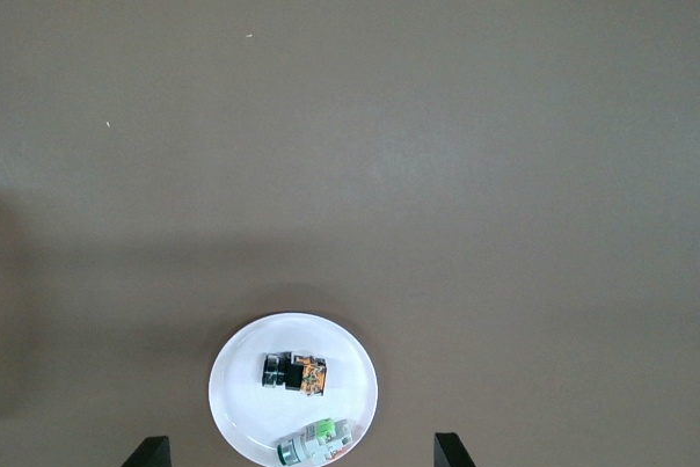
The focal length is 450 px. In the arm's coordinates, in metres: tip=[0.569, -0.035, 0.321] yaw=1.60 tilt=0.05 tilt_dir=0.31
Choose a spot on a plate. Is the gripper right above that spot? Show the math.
Plate: pixel (255, 416)
Where the gripper would land: (314, 286)
Offset right in the picture ≈ -0.069 m
Offset up in the picture ≈ -0.149 m
Picture right, in the arm's axes = (cos(yaw), sin(yaw)) = (cos(1.60), sin(1.60)) = (-0.029, 1.000)
Picture up, in the arm's axes = (-sin(yaw), cos(yaw)) = (-1.000, -0.029)
Move = offset right * picture right + offset up * picture up = -0.069 * (-0.029, 1.000) + (-0.149) * (-1.000, -0.029) = (0.151, -0.065) m
New position = tip + move = (0.569, -0.035) + (0.151, -0.065) = (0.720, -0.100) m
Distance to move = sqrt(0.151^2 + (-0.065)^2) = 0.164 m
Lined up (within 0.02 m)? 0.164 >= 0.02, so no
